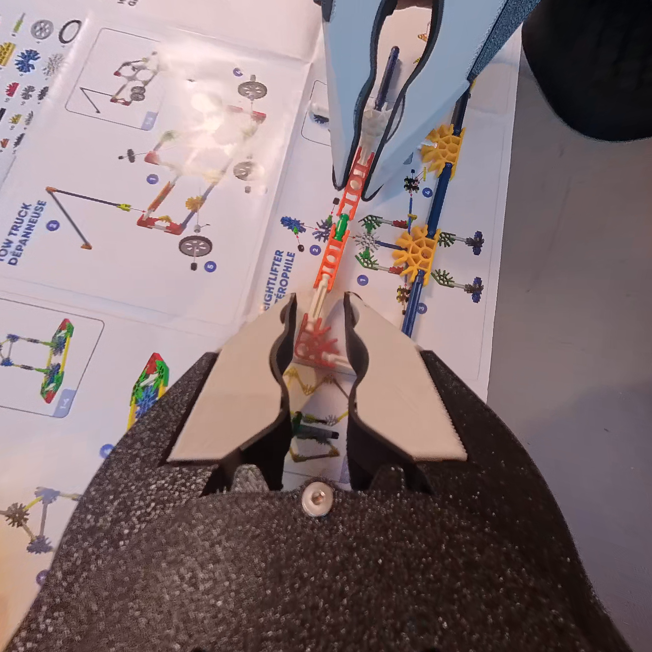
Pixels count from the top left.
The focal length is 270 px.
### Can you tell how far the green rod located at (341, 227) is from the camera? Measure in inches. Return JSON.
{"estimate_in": 6.1}

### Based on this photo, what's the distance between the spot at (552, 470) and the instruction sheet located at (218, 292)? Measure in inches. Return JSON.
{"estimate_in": 8.3}

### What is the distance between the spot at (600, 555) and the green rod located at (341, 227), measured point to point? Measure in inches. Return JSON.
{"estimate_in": 8.8}

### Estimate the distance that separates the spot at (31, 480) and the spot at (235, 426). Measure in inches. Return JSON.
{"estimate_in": 5.5}

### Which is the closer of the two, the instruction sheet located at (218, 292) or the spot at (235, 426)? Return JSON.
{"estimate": "spot at (235, 426)"}

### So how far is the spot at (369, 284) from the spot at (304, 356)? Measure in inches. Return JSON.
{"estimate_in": 2.3}

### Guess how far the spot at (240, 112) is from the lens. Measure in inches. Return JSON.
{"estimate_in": 6.9}

